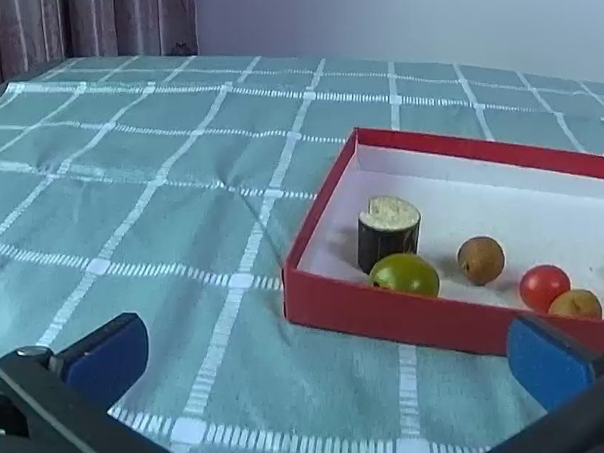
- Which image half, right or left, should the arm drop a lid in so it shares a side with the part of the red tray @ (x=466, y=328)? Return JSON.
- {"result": "right"}
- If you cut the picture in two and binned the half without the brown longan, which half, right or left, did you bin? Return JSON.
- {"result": "left"}
